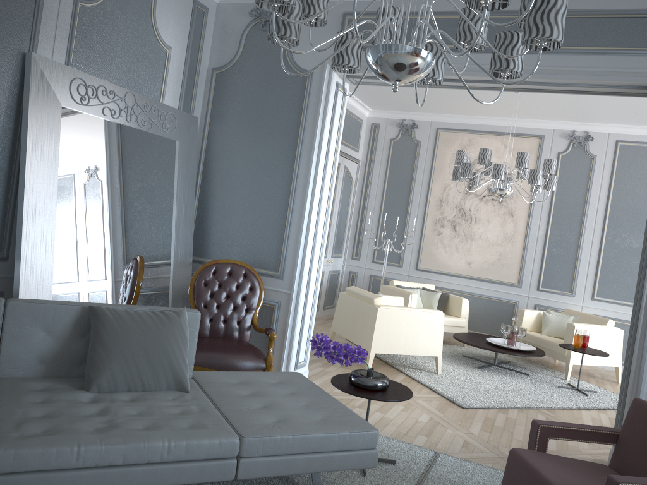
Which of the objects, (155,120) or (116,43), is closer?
(116,43)

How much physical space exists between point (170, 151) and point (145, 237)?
626 millimetres

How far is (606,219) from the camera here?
637cm

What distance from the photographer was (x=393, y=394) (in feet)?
8.89

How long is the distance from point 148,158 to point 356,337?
236 centimetres

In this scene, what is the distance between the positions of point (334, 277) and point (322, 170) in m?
3.57

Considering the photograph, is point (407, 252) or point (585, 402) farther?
point (407, 252)

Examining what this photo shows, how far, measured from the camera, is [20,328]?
2260mm

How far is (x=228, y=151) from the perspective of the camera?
4.06m

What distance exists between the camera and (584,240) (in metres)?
6.45

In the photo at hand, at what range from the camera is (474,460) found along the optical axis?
10.0 feet

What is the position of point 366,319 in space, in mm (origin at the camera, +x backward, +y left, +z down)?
(-4774, -363, 737)

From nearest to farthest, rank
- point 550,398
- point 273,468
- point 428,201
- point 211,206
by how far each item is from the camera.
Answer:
1. point 273,468
2. point 211,206
3. point 550,398
4. point 428,201

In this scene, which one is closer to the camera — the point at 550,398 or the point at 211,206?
the point at 211,206

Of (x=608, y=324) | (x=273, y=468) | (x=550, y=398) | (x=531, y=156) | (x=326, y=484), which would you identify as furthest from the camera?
(x=531, y=156)

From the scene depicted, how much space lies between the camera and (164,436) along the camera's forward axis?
1898 mm

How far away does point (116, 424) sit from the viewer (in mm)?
1937

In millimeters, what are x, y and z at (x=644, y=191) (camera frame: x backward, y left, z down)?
(-6245, -3575, -465)

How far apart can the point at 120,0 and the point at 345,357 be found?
243cm

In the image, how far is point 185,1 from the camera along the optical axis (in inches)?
150

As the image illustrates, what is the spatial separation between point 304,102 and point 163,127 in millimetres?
958

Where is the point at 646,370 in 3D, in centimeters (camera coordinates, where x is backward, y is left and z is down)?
(-300, -173, 74)

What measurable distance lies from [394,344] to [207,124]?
7.63 ft
